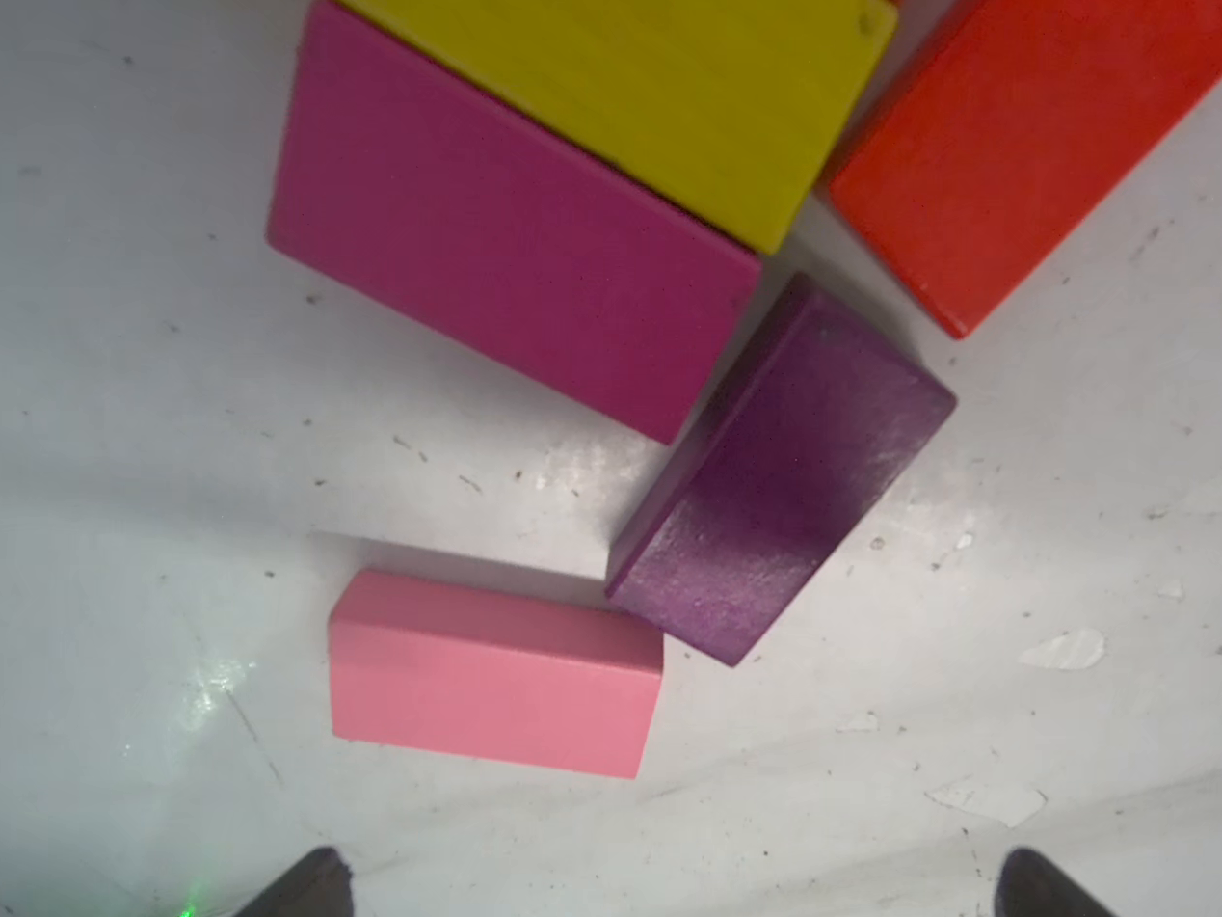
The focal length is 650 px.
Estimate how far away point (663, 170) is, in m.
0.081
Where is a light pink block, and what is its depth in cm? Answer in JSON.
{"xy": [492, 675], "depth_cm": 11.9}
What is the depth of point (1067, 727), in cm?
15.1
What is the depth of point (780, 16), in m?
0.074
